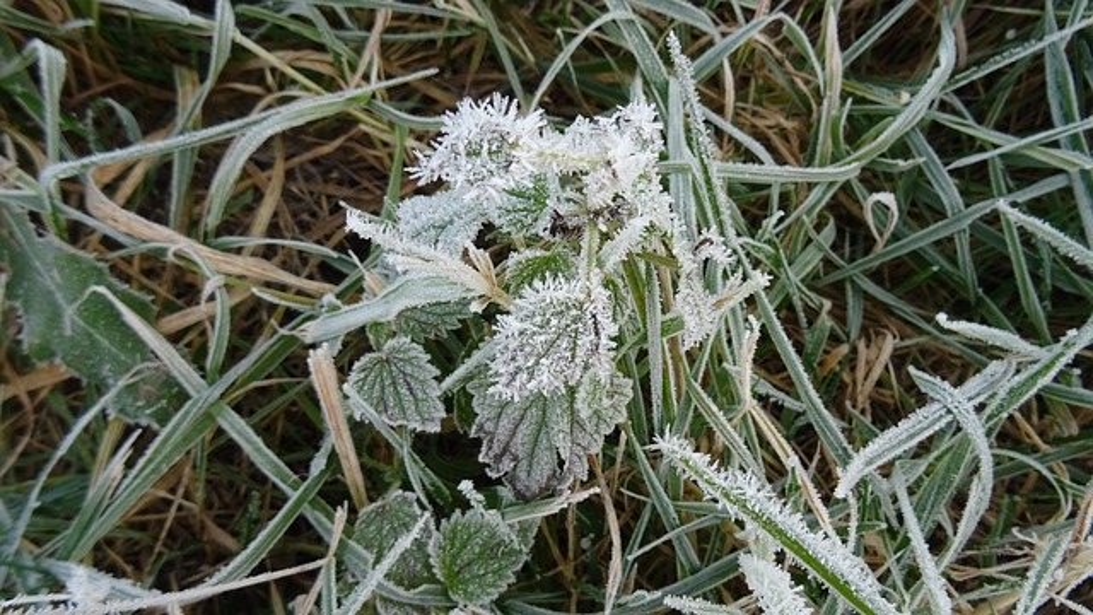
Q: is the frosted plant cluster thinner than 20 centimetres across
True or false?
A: true
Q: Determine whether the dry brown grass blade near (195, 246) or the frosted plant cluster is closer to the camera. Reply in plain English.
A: Between the dry brown grass blade near (195, 246) and the frosted plant cluster, the one closer to the camera is the frosted plant cluster.
